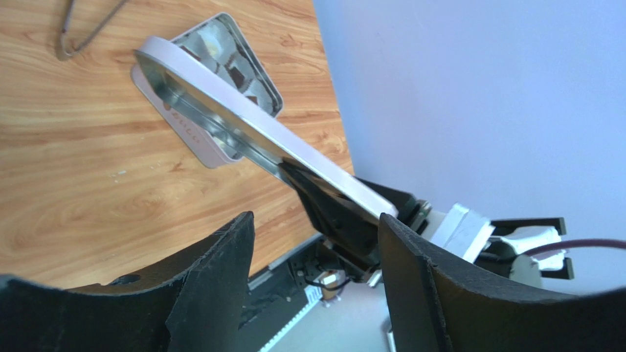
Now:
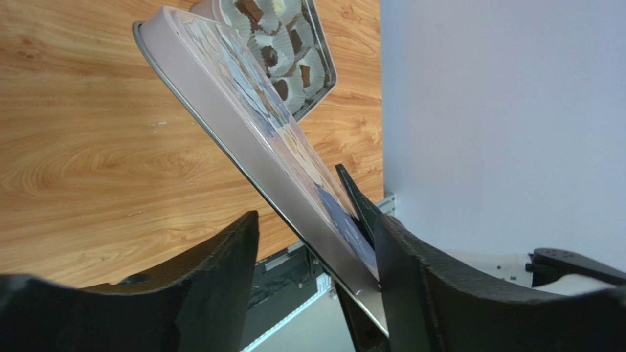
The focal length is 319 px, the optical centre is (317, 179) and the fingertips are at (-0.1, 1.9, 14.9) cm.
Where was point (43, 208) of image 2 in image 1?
[20, 266]
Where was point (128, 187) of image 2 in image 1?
[98, 234]
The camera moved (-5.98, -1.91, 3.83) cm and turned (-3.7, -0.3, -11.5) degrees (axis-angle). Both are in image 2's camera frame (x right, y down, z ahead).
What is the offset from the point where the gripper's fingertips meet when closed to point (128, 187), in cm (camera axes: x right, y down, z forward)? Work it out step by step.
In image 1: (98, 234)
Lens distortion: small, but the point shifts too little to triangulate reliably
Depth ≈ 32.8 cm
Right of the camera ≈ -19.6 cm
Down from the camera ≈ 0.9 cm
Offset = (right, down, depth) - fingertips = (-19.6, 0.9, 32.8) - (-0.1, 1.9, 14.9) = (-19.5, -1.0, 17.9) cm
Between the fingers? no
